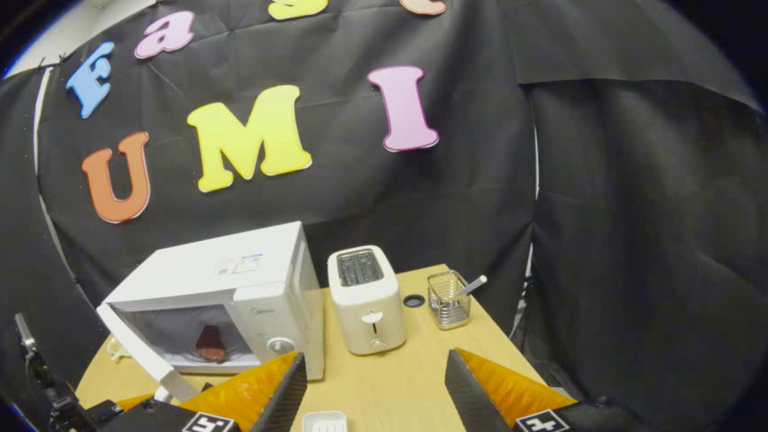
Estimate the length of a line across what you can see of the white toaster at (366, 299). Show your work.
Real size ≈ 11.0 cm
Opposite edges: (334, 306), (399, 293)
Apparent size = √((399 - 334)² + (306 - 293)²) = 66 px
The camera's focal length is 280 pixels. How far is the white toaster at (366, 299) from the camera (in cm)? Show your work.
Distance from the camera = focal length · real size / apparent size = 280 · 11.0 / 66 = 46.7 cm
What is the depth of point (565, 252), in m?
0.779
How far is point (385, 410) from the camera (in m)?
0.384
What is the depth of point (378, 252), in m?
0.592
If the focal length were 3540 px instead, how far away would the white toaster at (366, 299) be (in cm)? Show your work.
Distance from the camera = focal length · real size / apparent size = 3540 · 11.0 / 66 = 590.0 cm
